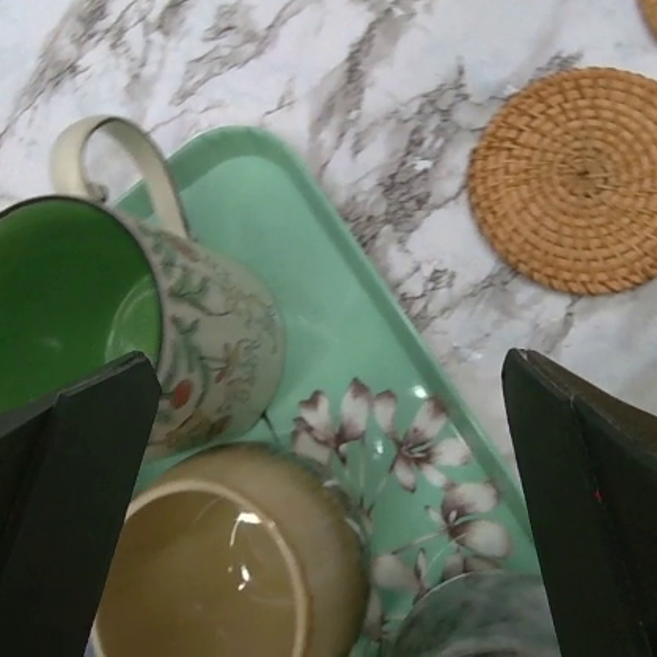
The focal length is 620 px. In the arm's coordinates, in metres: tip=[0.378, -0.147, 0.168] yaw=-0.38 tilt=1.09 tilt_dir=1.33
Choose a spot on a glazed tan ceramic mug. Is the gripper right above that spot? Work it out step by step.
Glazed tan ceramic mug: at (238, 561)
Spot straight below the gripper: (425, 387)
Error right in the image ~ -0.087 m
Error up in the image ~ -0.078 m
Image right, in the arm's axes = (cos(yaw), sin(yaw)) = (cos(-0.38), sin(-0.38)) = (0.929, -0.371)
Image up, in the arm's axes = (-sin(yaw), cos(yaw)) = (0.371, 0.929)
Move = error right * image right + error up * image up = -0.087 * (0.929, -0.371) + (-0.078) * (0.371, 0.929) = (-0.110, -0.040) m
New position = tip + move = (0.378, -0.147) + (-0.110, -0.040) = (0.268, -0.187) m
Distance to move = sqrt((-0.110)**2 + (-0.040)**2) = 0.117 m
Lined up (within 0.02 m)? 0.117 >= 0.02, so no
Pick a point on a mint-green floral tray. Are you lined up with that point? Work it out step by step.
Mint-green floral tray: at (368, 406)
Spot straight below the gripper: (425, 387)
Error right in the image ~ -0.028 m
Error up in the image ~ -0.008 m
Image right, in the arm's axes = (cos(yaw), sin(yaw)) = (cos(-0.38), sin(-0.38)) = (0.929, -0.371)
Image up, in the arm's axes = (-sin(yaw), cos(yaw)) = (0.371, 0.929)
Move = error right * image right + error up * image up = -0.028 * (0.929, -0.371) + (-0.008) * (0.371, 0.929) = (-0.029, 0.003) m
New position = tip + move = (0.378, -0.147) + (-0.029, 0.003) = (0.349, -0.144) m
Distance to move = sqrt((-0.029)**2 + 0.003**2) = 0.029 m
Lined up (within 0.02 m)? 0.029 >= 0.02, so no
